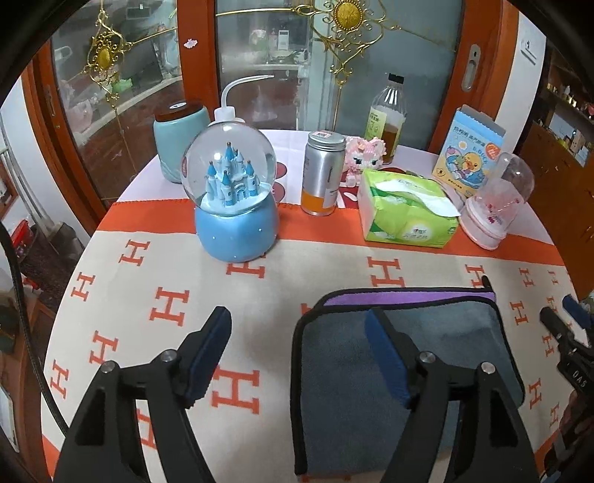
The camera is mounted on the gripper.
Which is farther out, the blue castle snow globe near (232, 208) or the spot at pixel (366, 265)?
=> The spot at pixel (366, 265).
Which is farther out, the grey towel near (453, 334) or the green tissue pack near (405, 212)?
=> The green tissue pack.
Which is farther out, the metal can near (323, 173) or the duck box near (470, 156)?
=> The duck box.
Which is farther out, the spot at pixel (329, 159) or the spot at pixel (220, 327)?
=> The spot at pixel (329, 159).
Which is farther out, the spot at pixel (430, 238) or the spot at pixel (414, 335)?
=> The spot at pixel (430, 238).
